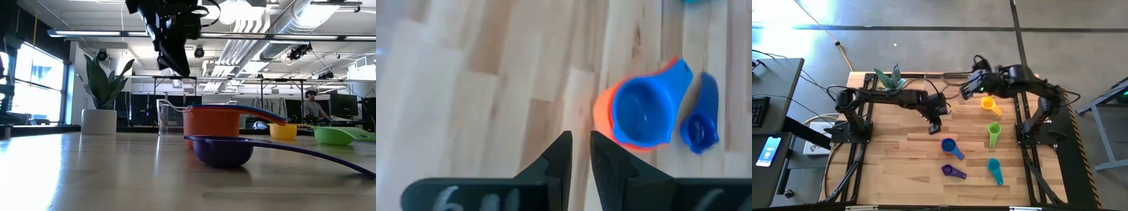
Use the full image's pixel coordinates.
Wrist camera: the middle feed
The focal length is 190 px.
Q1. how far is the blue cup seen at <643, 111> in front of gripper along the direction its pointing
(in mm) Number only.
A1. 124

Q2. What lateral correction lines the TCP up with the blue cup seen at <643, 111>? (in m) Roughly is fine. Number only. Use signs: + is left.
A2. -0.09

